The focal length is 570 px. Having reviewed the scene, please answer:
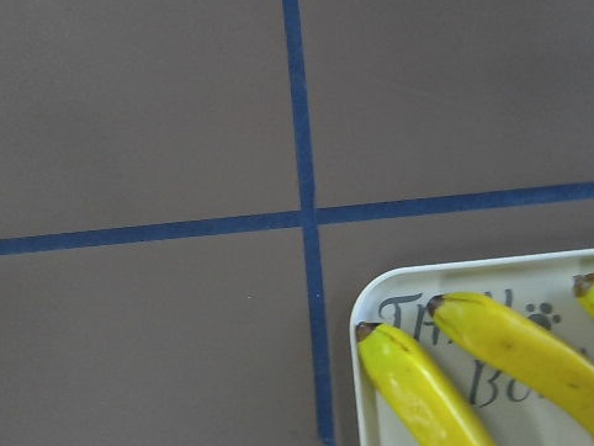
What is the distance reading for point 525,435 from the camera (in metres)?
0.333

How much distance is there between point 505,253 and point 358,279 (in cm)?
8.8

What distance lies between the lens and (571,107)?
33.3cm

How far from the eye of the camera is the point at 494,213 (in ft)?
1.106

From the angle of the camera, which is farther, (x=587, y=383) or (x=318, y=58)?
(x=318, y=58)

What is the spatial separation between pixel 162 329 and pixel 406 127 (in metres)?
0.193

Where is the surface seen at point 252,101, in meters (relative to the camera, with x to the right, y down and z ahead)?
(-0.028, -0.075, 0.350)

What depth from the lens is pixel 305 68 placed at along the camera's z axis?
34.8 centimetres

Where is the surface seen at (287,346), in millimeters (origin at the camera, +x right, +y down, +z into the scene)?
(-6, 75, 348)

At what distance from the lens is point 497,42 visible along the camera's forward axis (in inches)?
13.26

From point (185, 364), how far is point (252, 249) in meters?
0.081

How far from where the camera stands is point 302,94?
348 mm

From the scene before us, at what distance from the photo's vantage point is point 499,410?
1.099ft

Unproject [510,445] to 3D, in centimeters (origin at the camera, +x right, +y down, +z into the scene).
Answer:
(12.4, 12.9, 33.4)

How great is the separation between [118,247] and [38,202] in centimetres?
5.9

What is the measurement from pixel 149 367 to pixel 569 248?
26.1cm

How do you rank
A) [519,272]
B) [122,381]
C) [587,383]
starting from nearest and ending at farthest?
[587,383]
[519,272]
[122,381]

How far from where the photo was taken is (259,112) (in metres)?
0.350

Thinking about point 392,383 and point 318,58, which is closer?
point 392,383

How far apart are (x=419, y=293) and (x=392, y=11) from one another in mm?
171

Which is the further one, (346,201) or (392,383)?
(346,201)

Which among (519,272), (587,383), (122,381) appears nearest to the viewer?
(587,383)

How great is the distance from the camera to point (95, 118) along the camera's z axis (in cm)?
35.9
